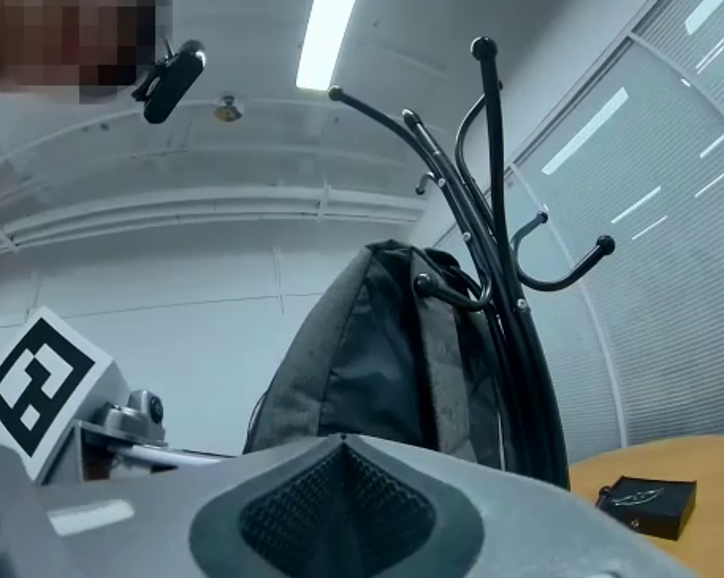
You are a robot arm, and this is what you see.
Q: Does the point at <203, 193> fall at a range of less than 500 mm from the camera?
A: no
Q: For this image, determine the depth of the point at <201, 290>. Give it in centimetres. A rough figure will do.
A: 160 cm
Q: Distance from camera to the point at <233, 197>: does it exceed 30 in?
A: yes
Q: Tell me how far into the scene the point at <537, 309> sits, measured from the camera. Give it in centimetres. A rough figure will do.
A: 123 cm
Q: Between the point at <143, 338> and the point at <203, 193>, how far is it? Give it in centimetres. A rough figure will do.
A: 109 cm
